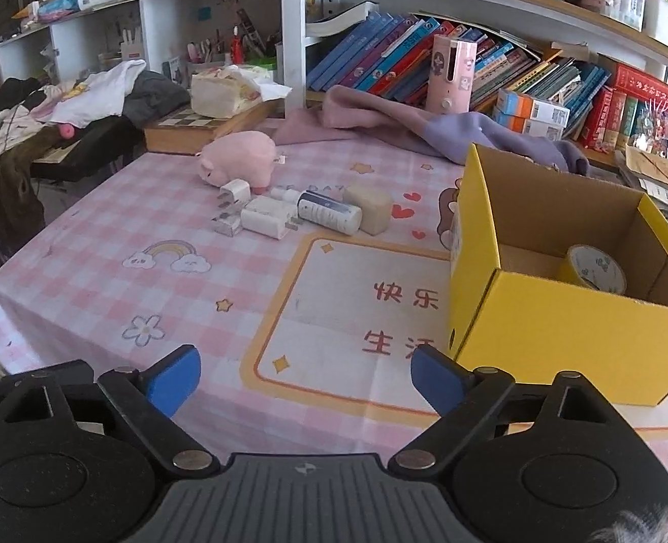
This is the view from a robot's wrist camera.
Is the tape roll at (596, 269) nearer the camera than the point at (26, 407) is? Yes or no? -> no
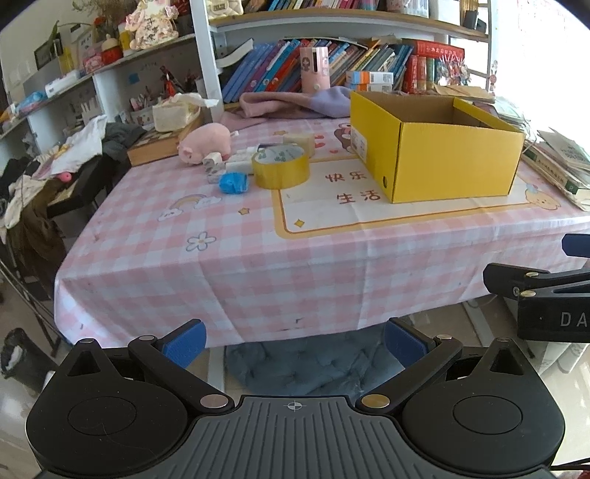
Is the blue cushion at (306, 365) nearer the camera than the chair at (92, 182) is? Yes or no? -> no
